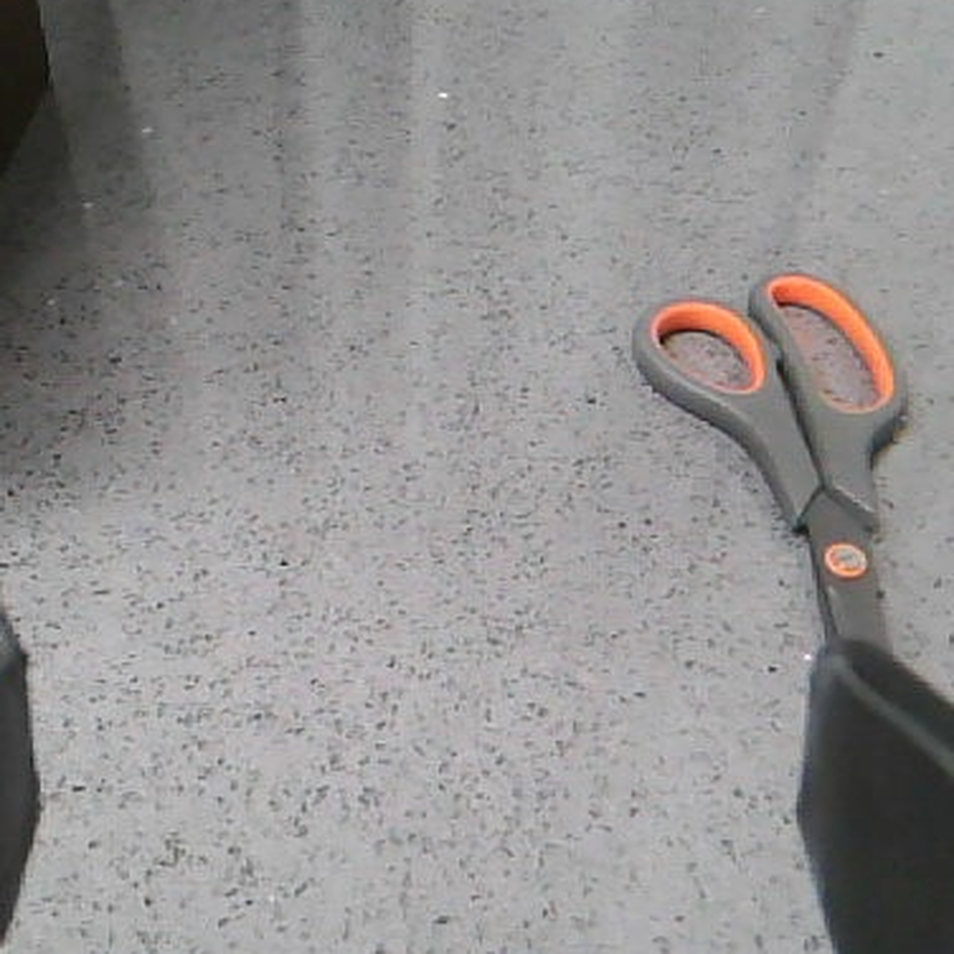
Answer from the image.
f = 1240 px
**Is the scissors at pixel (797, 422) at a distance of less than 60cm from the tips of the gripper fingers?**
Yes.

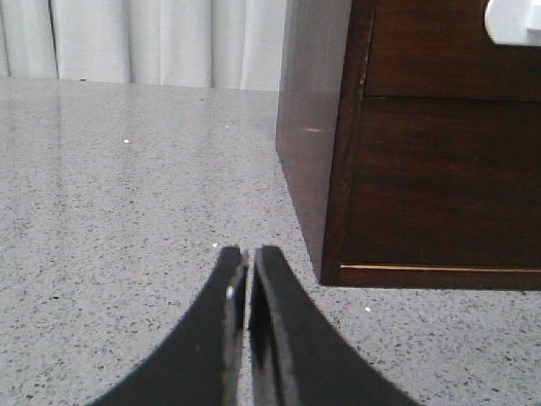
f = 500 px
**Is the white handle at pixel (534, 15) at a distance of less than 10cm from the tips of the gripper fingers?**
No.

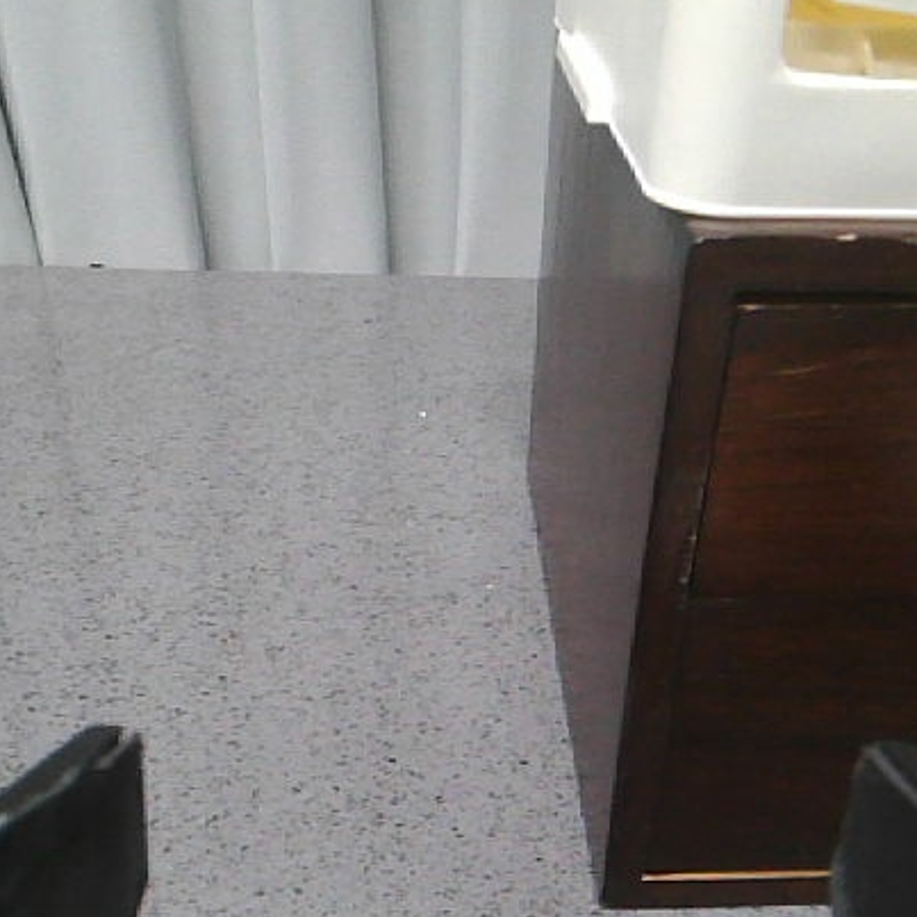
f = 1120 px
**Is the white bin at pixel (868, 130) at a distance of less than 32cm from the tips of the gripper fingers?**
Yes.

